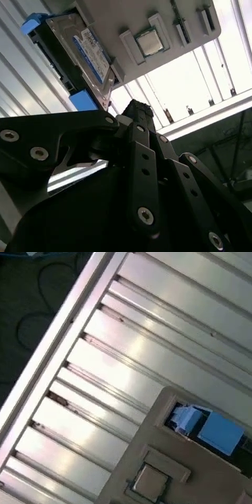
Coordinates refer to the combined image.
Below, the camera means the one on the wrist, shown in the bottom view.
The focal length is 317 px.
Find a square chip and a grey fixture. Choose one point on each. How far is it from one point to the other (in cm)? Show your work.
Square chip: pixel (152, 482), depth ≈ 35.4 cm
Grey fixture: pixel (215, 482), depth ≈ 36.4 cm
Difference in the image plane ≈ 7.3 cm
Depth difference = 36.4 - 35.4 = 1.0 cm
Distance = √(difference in the image plane² + depth difference²) = √(7.3² + 1.0²) = 7.4 cm
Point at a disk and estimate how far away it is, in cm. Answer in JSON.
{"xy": [218, 433], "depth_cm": 21.4}
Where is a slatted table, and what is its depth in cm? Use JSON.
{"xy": [247, 306], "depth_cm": 37.9}
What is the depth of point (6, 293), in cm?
119.7
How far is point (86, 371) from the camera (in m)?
0.375
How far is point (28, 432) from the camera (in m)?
0.368
